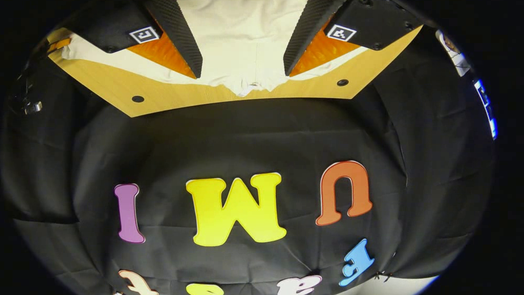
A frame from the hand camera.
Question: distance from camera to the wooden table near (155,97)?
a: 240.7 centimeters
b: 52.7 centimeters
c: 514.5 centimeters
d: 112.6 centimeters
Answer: b: 52.7 centimeters

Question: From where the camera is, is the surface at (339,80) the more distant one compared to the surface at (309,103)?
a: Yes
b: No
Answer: b: No

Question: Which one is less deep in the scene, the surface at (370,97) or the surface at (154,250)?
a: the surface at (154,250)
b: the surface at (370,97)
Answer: a: the surface at (154,250)

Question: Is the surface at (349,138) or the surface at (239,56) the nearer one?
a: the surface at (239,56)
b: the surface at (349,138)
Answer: a: the surface at (239,56)

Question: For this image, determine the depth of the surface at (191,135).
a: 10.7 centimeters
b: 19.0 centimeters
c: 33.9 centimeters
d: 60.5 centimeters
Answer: d: 60.5 centimeters

